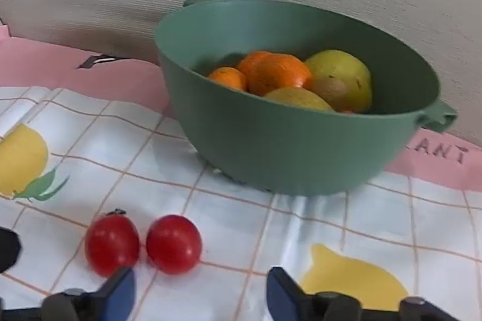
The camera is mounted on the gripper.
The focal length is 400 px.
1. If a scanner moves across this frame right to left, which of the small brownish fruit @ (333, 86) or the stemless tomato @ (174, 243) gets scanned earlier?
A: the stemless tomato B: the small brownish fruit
B
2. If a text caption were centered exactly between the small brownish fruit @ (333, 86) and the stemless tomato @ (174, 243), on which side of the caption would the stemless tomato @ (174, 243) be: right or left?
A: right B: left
B
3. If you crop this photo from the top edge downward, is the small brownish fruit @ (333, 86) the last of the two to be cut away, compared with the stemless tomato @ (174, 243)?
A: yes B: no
B
